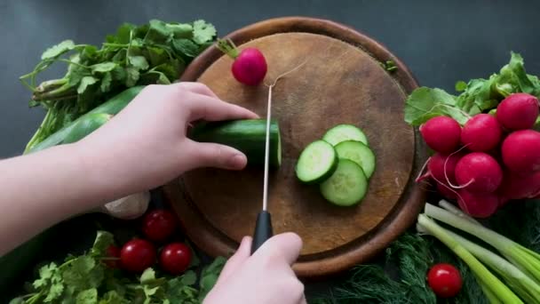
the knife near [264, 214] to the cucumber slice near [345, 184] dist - 4.7 inches
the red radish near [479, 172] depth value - 26.2 inches
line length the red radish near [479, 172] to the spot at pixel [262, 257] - 8.1 inches
